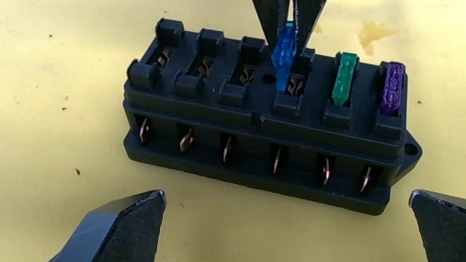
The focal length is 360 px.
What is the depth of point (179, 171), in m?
0.133
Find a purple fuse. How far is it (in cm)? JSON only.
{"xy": [395, 69], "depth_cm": 11.7}
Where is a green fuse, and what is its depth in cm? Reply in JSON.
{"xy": [342, 86], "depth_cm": 11.4}
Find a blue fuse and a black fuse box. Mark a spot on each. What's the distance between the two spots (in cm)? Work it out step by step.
Blue fuse: at (283, 55), depth ≈ 11.5 cm
Black fuse box: at (208, 112), depth ≈ 11.6 cm
Difference in the image plane ≈ 3.0 cm
Depth difference = 11.6 - 11.5 = 0.1 cm
Total distance = sqrt(difference in the image plane^2 + depth difference^2) = sqrt(3.0^2 + 0.1^2) = 3.0 cm
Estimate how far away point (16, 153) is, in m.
0.134
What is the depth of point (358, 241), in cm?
11.8
